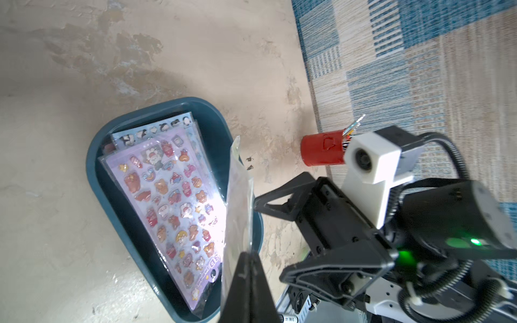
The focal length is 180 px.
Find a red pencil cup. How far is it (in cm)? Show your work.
Position in the image: (322, 146)
Endpoints: (300, 149), (342, 146)
Span in pixels = √((342 − 300)² + (149 − 146)²) = 42 px
Actual span ≈ 10.7 cm
Distance = focal length × actual span / span in pixels = 180 × 10.7 / 42 = 45.9 cm
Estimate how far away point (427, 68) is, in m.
0.450
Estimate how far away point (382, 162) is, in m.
0.141
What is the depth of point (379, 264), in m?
0.140
